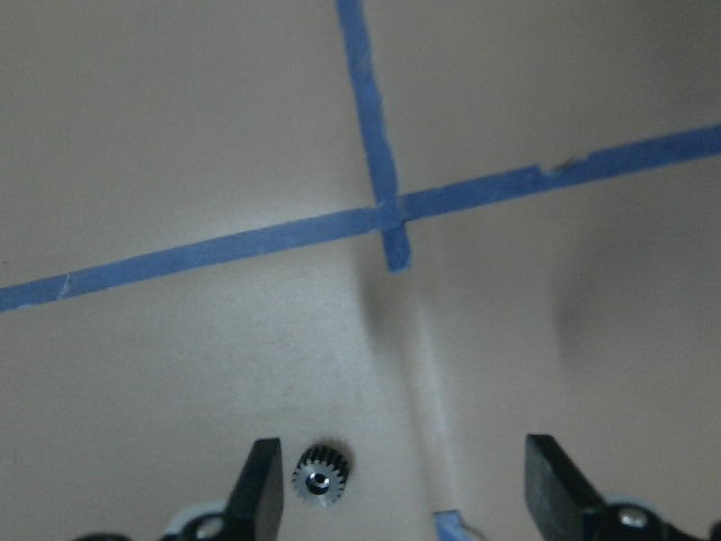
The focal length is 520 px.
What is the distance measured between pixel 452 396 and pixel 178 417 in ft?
0.38

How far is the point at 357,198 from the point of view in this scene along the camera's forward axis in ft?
0.64

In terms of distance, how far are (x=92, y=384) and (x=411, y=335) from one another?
0.460ft

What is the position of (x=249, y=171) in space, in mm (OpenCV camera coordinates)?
(-43, -38, 200)

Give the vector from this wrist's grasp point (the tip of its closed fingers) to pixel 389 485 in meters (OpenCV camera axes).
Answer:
(-0.001, 0.031, 0.056)

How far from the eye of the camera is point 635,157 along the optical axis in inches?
7.09

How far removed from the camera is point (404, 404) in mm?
209

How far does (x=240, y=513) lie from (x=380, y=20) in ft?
0.52

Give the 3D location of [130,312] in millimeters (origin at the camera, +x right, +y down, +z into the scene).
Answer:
(-97, 18, 218)

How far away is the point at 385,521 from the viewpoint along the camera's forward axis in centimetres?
22.0

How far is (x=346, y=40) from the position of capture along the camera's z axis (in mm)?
186

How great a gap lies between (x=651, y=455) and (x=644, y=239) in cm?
8.4

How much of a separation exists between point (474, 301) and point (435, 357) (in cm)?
2.7

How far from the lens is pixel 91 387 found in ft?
0.74

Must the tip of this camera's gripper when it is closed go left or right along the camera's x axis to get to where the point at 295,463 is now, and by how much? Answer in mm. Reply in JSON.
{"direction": "left", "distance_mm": 40}

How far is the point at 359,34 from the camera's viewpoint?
18.5cm

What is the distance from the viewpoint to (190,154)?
0.20m

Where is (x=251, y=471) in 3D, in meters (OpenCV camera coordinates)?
(-0.028, 0.050, 0.131)

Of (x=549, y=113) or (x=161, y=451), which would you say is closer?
(x=549, y=113)

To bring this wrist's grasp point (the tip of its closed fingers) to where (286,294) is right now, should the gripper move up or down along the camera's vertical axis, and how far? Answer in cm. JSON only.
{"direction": "up", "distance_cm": 4.8}

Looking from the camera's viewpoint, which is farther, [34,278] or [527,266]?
[34,278]

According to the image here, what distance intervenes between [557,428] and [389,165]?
0.12 metres

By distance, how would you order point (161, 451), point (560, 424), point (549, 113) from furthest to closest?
point (161, 451) > point (560, 424) > point (549, 113)

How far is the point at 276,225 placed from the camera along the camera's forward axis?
7.96 inches

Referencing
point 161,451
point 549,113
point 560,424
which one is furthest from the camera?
point 161,451

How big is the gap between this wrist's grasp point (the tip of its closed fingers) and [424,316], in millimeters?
58
